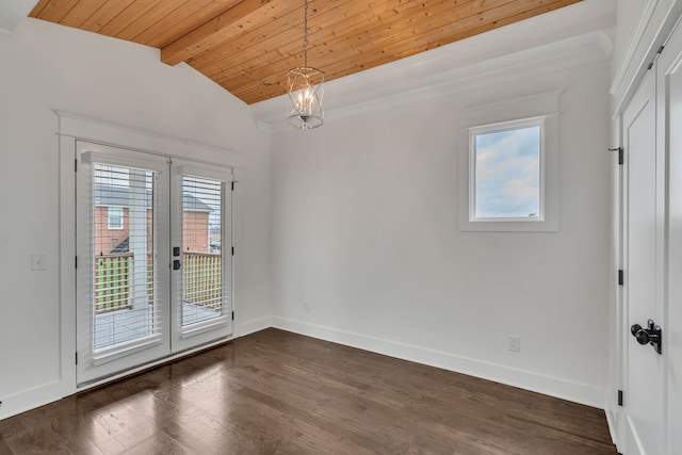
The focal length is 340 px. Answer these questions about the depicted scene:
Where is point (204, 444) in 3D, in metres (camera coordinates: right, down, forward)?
(-0.91, 1.45, 2.27)

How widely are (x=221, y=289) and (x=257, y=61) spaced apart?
8.85 ft

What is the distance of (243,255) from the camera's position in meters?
4.53

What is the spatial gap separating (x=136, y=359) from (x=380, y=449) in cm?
259

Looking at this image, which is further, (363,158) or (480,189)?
(363,158)

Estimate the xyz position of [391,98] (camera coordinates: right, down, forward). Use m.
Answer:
(0.56, -1.42, 3.74)

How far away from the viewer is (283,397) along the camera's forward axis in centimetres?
289

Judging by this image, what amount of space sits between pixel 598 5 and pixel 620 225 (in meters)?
1.60

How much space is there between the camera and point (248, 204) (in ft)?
15.1

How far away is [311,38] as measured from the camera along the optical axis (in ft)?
10.5

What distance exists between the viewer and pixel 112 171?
320 centimetres

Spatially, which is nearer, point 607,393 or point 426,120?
point 607,393

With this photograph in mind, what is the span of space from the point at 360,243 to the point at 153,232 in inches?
88.2

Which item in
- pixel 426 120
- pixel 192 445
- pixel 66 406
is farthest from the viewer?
pixel 426 120

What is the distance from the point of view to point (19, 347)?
2.68 meters

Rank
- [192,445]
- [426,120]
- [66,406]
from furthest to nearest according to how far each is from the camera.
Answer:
[426,120]
[66,406]
[192,445]

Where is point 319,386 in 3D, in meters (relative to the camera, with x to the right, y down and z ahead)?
(-0.20, 1.45, 3.10)

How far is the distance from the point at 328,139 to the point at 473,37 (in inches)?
76.9

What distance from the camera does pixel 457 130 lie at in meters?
3.36

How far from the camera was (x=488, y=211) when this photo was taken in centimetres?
325

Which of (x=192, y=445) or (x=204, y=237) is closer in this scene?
(x=192, y=445)

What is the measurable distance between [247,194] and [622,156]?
3.91 meters

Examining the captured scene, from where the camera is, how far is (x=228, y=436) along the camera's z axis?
236cm
